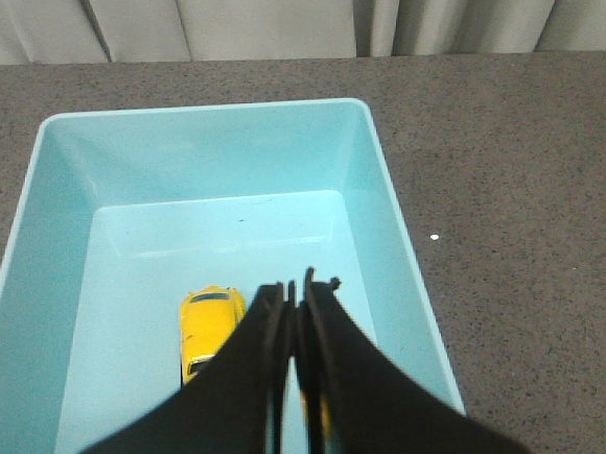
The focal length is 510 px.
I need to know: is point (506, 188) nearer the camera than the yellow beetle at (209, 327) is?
No.

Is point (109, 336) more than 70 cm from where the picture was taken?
No.

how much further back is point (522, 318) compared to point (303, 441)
I'd say 6.0 cm.

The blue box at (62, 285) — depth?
It's 35.6 cm away.

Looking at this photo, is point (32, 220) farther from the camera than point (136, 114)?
No.

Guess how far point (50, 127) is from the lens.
Roughly 36.4 cm.

